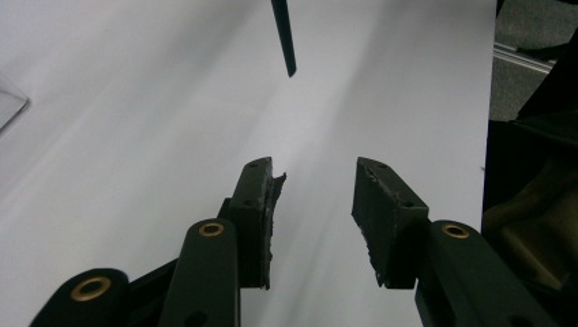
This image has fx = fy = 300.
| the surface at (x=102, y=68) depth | 21cm |
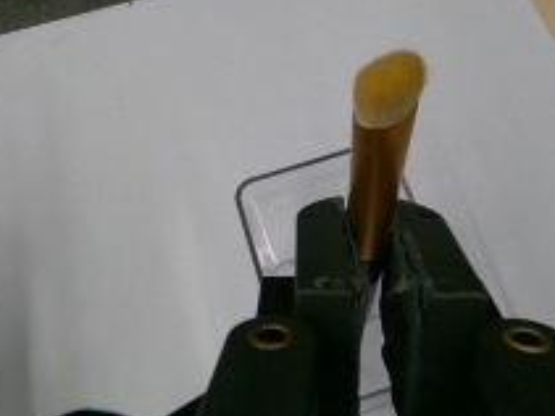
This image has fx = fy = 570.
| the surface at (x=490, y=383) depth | 6cm |
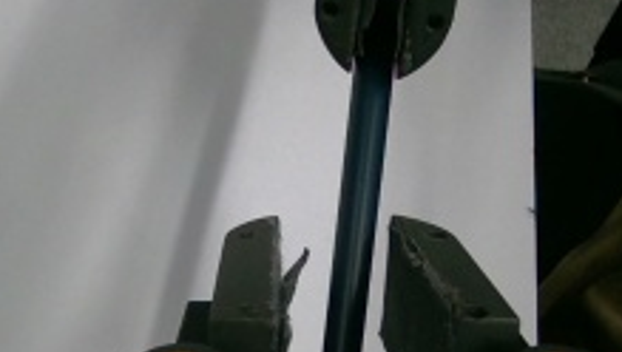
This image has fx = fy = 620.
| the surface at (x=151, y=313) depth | 18cm |
